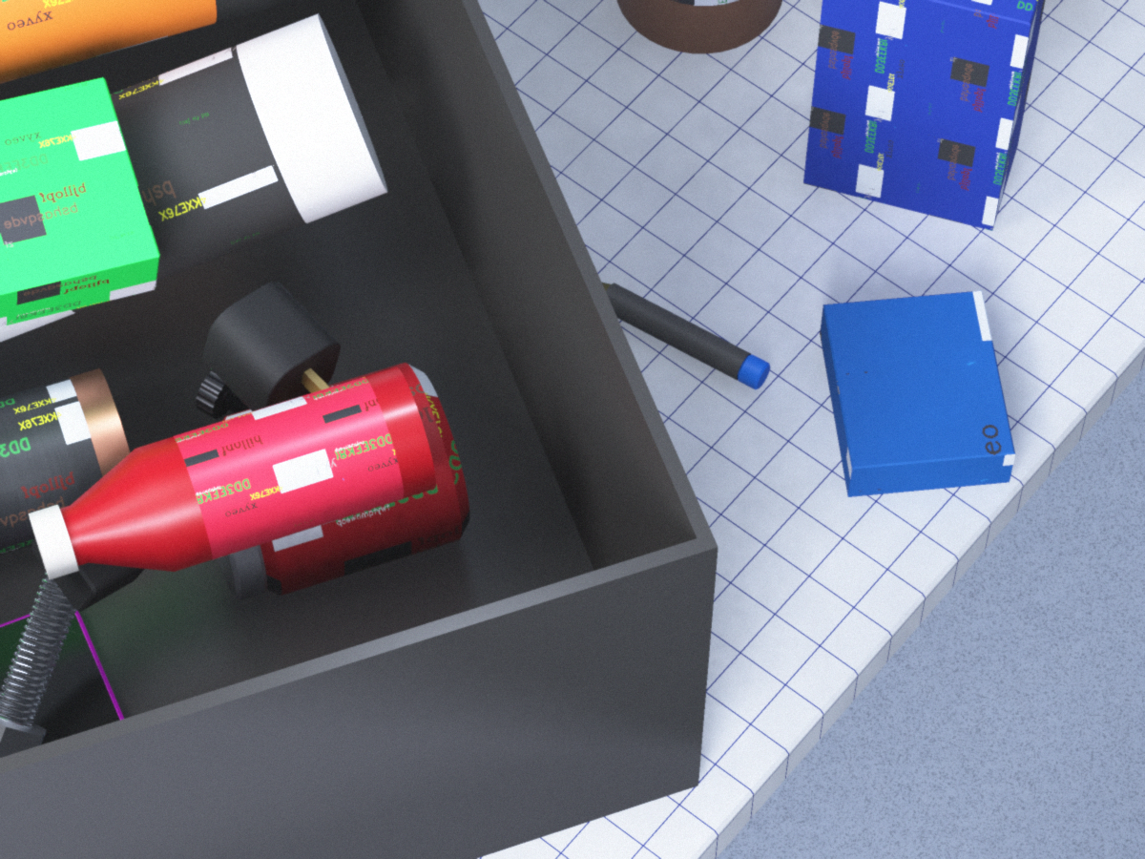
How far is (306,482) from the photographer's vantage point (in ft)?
5.17

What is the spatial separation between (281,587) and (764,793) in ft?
0.79

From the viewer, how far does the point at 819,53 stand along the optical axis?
68.58 inches

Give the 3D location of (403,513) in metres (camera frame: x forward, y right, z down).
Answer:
(1.658, -0.077, 0.038)

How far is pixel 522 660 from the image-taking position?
1.50 metres

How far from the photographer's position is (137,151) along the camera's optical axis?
165.2cm

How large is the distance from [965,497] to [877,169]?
0.580 ft

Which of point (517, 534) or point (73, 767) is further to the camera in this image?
point (517, 534)

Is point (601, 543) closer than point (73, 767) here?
No

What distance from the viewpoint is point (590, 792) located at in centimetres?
162.6

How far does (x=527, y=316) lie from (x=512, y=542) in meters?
0.11

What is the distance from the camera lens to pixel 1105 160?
72.57 inches

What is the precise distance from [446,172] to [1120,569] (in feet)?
2.99

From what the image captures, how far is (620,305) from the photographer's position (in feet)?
5.84

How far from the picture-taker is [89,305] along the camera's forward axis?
169.0 cm

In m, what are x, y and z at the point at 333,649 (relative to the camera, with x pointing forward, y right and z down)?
(1.693, -0.110, 0.102)

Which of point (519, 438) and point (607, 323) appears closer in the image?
point (607, 323)
